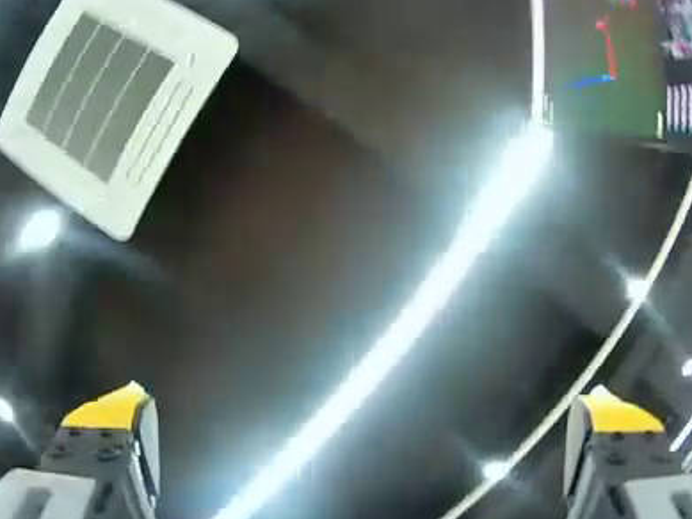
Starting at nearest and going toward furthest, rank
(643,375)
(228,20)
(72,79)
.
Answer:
(72,79), (228,20), (643,375)

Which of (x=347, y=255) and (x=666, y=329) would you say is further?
(x=666, y=329)

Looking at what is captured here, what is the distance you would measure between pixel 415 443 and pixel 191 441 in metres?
1.53

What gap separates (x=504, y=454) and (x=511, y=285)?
5.067 ft

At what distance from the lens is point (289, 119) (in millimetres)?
1709

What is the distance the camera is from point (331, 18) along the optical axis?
1.58m

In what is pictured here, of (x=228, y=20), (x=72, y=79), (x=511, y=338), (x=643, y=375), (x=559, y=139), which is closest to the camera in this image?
(x=72, y=79)

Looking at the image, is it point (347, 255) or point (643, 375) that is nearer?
point (347, 255)

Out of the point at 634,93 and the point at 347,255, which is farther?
the point at 347,255

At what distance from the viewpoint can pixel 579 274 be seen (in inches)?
87.57

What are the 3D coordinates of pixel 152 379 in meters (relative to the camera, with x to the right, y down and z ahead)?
(-1.174, 0.755, 1.987)

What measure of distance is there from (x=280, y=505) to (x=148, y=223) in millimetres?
2276

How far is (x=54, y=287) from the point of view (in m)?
1.72

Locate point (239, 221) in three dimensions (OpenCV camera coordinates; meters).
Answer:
(-0.534, -0.184, 1.815)

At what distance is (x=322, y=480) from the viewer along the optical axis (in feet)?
7.91

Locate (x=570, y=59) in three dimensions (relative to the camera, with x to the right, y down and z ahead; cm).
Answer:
(31.7, -27.5, 40.3)

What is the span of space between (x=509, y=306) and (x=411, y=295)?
27.49 inches

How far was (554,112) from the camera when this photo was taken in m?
0.45

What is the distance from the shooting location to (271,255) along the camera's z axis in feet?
6.18

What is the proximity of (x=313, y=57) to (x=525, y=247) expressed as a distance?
1.64m

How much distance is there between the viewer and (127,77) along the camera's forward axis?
1.15 m

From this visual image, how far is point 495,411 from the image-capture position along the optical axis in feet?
8.01

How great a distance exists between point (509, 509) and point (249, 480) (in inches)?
97.86
